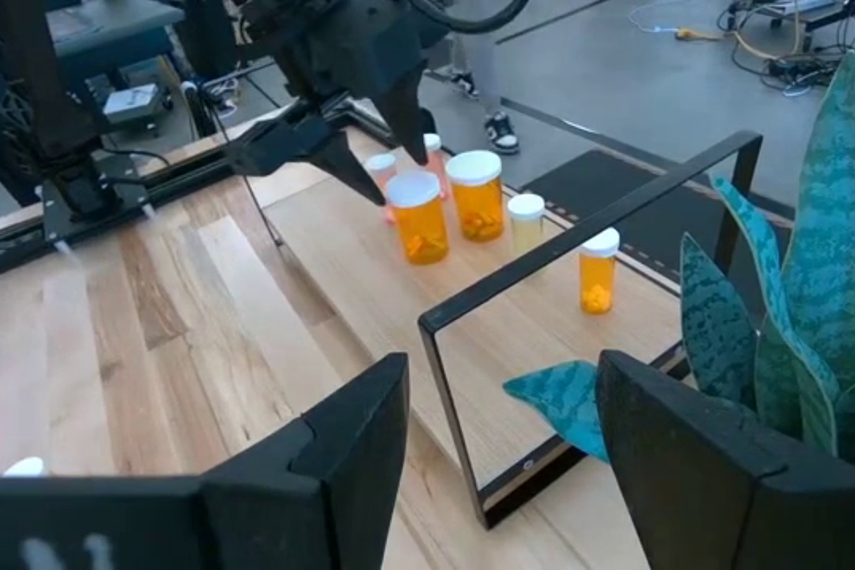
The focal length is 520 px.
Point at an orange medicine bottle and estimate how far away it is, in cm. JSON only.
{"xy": [413, 187], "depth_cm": 40.2}
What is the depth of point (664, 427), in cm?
7.6
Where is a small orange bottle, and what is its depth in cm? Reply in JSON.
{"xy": [594, 274], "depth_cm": 35.1}
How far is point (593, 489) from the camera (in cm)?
32.0
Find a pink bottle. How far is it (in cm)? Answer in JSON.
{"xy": [384, 164], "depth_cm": 45.1}
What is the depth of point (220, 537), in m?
0.038
